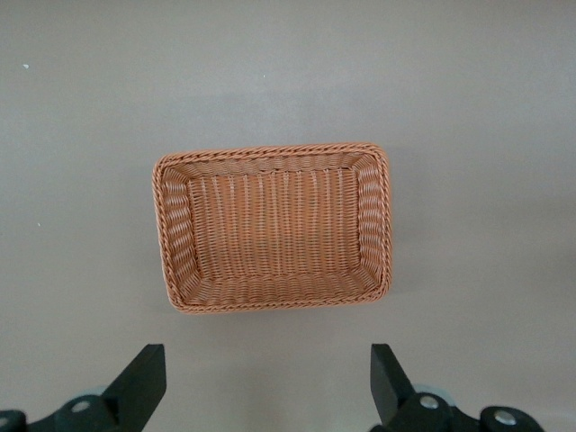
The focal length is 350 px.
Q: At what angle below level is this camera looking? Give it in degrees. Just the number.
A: 82
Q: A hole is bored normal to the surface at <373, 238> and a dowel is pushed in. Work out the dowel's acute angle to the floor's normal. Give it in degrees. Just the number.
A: 73
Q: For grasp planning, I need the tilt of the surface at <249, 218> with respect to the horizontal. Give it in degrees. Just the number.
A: 1
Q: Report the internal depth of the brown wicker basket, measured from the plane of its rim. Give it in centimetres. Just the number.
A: 6.3
